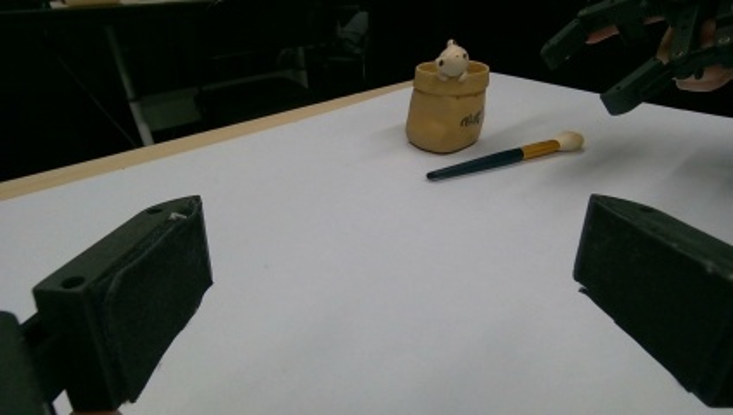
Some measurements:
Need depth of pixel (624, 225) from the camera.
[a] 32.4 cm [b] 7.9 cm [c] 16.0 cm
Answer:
b
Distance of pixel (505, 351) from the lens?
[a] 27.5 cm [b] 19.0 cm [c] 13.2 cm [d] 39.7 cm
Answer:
b
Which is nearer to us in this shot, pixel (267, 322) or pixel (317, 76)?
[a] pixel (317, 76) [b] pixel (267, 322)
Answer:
b
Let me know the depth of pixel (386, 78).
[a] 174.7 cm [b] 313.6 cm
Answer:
a
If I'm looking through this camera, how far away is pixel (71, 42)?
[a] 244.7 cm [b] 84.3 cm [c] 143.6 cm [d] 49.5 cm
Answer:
c
